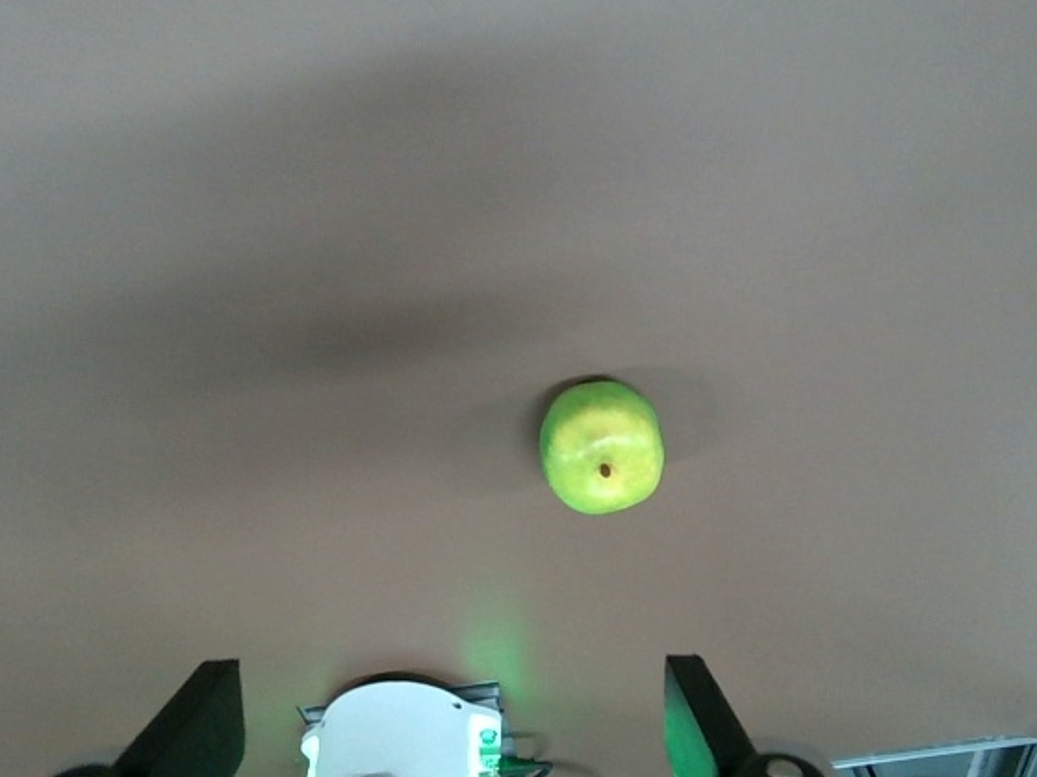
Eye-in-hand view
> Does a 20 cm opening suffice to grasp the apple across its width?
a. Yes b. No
a. Yes
